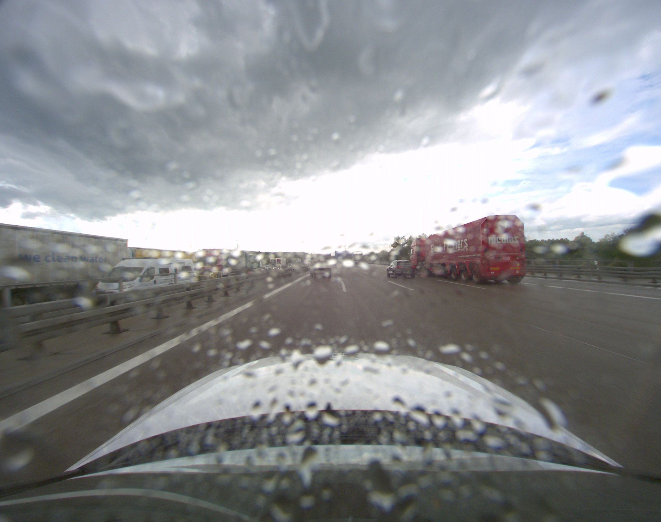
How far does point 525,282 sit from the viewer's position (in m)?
13.4

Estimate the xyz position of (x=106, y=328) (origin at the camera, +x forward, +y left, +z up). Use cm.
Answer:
(536, 495, -147)

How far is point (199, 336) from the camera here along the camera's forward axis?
5.05 metres

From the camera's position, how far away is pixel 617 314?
621cm

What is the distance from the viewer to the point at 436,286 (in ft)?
44.0

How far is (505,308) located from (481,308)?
0.68m

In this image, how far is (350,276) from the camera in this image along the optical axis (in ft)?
79.7

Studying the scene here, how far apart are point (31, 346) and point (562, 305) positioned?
12366 mm

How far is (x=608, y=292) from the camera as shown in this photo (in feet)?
33.1

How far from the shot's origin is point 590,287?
11833mm

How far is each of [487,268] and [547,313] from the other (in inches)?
302

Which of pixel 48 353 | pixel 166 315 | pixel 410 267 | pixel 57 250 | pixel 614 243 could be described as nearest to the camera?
pixel 48 353

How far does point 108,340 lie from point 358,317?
520 centimetres

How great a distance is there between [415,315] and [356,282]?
1018 cm

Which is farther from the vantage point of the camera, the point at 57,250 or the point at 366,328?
the point at 57,250

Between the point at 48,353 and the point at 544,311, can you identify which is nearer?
the point at 48,353

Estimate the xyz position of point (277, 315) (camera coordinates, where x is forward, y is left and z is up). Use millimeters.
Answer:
(6861, 1593, -1543)

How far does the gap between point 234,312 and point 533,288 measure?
43.3 feet

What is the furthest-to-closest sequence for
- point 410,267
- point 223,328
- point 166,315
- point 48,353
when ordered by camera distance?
point 410,267 > point 166,315 > point 223,328 > point 48,353

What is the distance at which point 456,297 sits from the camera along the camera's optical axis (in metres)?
9.64

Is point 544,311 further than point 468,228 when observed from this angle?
No

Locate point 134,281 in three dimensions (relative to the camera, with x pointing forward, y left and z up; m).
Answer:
(12.77, 10.35, -1.10)

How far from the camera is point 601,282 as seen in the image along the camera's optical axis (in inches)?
555
